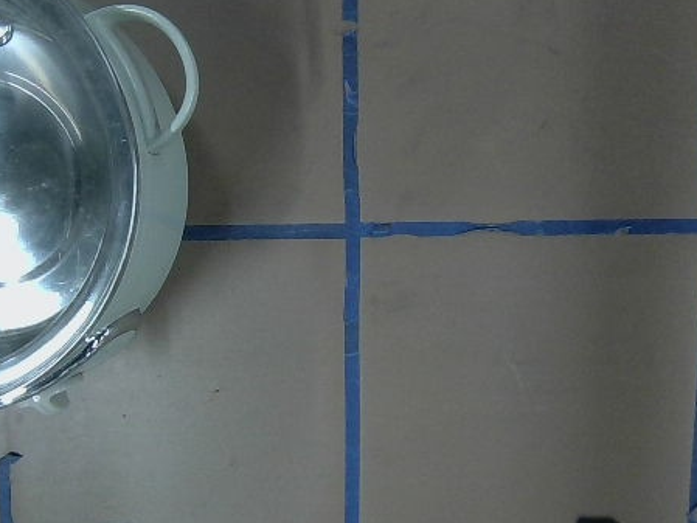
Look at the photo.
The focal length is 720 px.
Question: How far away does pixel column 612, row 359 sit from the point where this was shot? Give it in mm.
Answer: Looks like 496 mm.

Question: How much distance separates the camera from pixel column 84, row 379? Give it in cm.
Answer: 48.3 cm.

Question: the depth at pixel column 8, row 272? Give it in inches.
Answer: Approximately 16.2 in.

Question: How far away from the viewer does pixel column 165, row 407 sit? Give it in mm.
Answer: The depth is 488 mm.

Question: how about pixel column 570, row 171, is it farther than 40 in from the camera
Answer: No.

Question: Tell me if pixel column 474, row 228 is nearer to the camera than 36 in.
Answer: Yes.

